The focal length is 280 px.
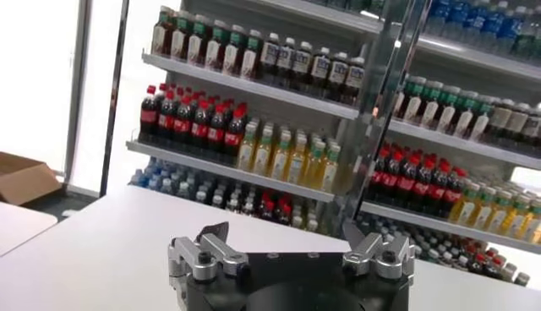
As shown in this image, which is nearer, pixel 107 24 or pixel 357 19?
pixel 357 19

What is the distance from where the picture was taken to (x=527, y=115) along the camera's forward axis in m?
1.125

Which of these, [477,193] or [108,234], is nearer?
[108,234]

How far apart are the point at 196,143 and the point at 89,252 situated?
0.773 m

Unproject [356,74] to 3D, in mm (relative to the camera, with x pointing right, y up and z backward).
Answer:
(340, 338, -1106)

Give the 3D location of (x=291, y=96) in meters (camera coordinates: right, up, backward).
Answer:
(0.079, 0.243, -1.076)

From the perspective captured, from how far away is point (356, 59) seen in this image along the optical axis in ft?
3.643

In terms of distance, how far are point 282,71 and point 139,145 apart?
65.5 centimetres

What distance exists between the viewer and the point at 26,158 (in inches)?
72.05

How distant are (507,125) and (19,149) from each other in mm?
2765

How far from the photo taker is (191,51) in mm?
1097

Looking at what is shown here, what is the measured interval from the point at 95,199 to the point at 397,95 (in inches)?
79.42

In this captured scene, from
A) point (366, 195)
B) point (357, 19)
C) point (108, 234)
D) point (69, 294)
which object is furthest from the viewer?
point (366, 195)

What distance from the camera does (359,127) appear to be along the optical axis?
3.545 ft

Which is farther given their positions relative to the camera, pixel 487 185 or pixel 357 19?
pixel 487 185

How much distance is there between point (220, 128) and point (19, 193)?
144.3cm

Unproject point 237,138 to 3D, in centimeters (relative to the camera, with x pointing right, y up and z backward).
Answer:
(-13.7, 8.8, -113.8)

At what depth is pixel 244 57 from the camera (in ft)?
3.590

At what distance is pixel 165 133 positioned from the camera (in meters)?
1.143

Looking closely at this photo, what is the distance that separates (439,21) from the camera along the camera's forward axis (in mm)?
1089

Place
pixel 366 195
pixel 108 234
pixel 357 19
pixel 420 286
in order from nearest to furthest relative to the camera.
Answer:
pixel 108 234 < pixel 420 286 < pixel 357 19 < pixel 366 195

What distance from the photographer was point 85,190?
1.929m

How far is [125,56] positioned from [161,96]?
28.02 inches
